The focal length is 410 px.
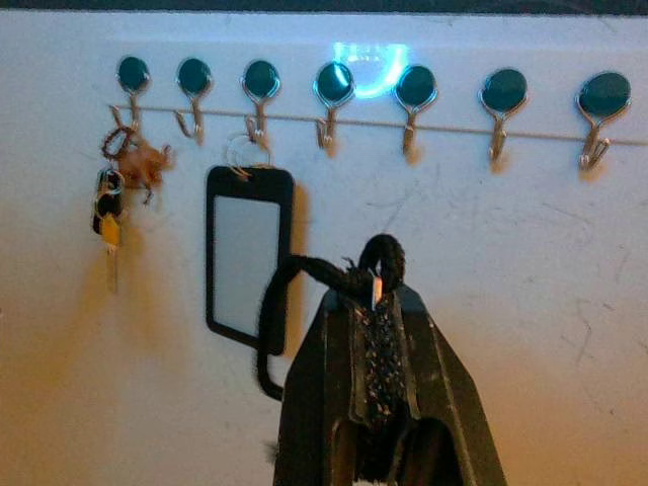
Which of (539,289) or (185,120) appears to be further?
(185,120)

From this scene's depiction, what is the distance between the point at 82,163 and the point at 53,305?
0.110 metres

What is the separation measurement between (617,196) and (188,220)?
0.718 feet

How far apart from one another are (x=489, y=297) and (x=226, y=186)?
0.487ft

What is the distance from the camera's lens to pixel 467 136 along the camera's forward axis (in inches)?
7.49

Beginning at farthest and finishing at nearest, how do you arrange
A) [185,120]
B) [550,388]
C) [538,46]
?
[185,120], [550,388], [538,46]

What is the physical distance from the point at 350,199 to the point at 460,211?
0.179 feet

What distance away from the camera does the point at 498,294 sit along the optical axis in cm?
19.8

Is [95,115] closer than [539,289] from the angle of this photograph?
No

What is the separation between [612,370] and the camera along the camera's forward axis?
188 millimetres

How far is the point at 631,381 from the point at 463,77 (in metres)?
0.158

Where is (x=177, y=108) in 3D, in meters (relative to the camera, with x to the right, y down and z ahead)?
(-0.084, -0.074, 0.234)

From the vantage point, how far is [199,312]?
257 millimetres

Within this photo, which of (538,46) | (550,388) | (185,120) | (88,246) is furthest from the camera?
(88,246)

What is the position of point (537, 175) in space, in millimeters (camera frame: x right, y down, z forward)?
(96, -28, 184)

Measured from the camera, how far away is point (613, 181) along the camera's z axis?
175 mm

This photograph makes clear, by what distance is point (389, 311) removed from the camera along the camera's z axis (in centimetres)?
8.6

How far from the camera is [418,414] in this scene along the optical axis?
0.067 metres

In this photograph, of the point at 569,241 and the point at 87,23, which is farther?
the point at 87,23

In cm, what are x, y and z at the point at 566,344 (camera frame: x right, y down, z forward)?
(11.4, 5.0, 19.3)

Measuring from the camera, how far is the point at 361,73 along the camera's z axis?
0.201 meters

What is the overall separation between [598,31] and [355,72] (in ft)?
0.337

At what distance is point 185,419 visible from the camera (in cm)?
27.8
